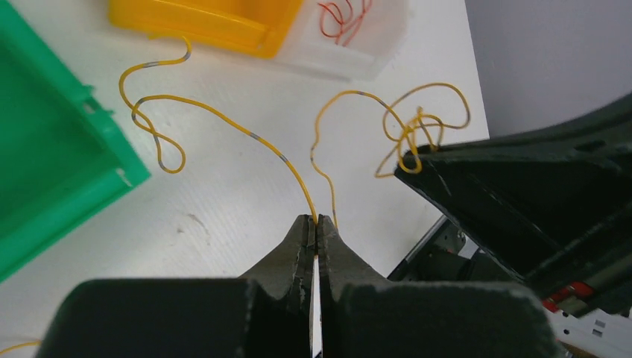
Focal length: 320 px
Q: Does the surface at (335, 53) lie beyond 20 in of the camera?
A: no
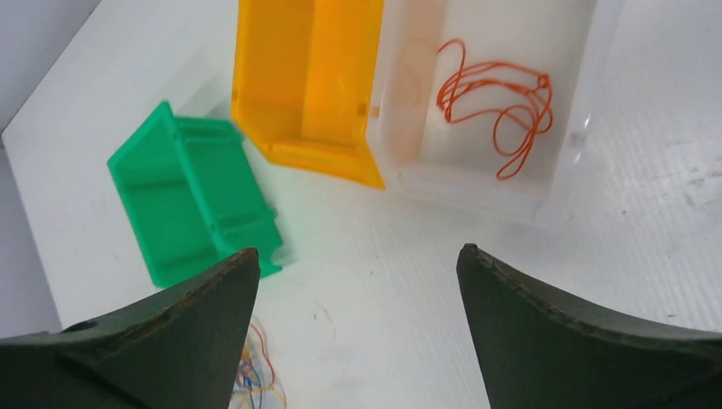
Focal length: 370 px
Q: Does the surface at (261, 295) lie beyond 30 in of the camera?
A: no
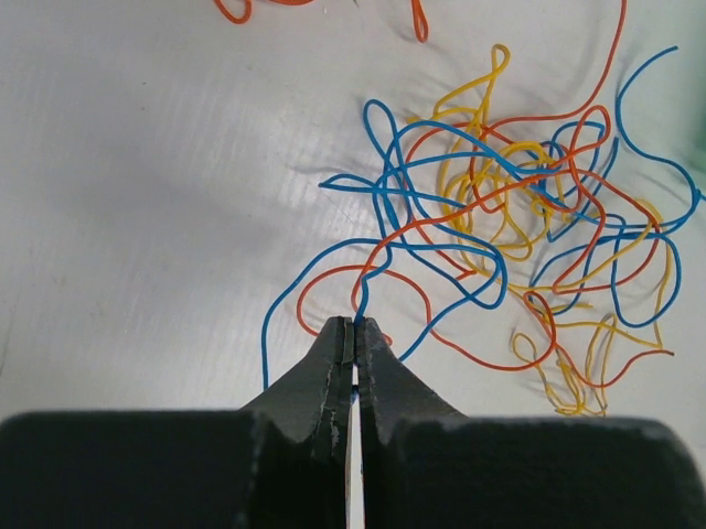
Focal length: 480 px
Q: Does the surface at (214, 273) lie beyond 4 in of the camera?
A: yes
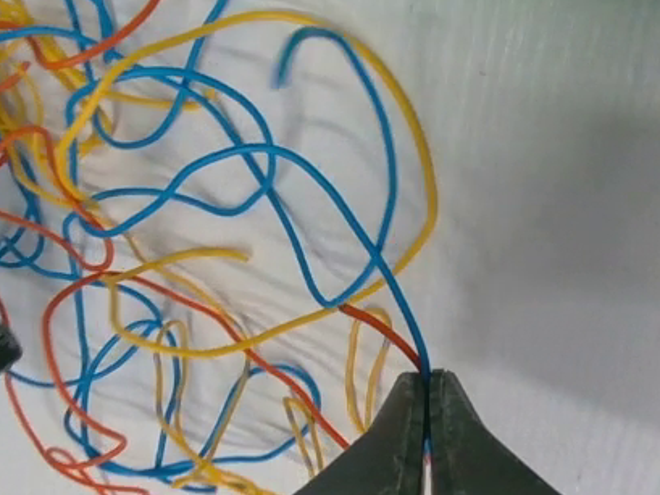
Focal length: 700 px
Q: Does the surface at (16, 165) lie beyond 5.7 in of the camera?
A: yes
